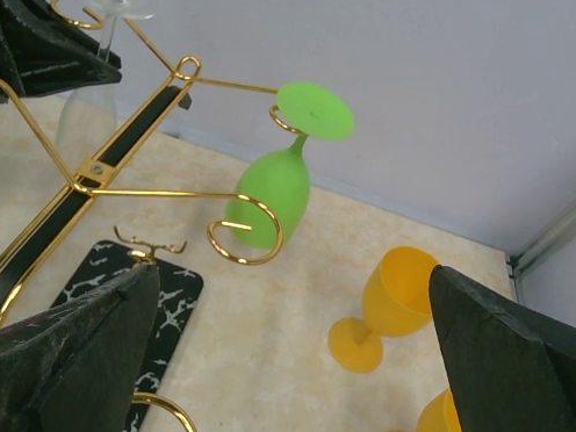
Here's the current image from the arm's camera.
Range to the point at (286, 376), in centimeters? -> about 53.7 cm
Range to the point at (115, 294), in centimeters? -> about 11.6 cm
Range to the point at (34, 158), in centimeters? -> about 63.3 cm
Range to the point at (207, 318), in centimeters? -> about 55.6 cm
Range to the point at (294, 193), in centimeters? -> about 45.7 cm
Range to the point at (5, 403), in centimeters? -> about 7.4 cm
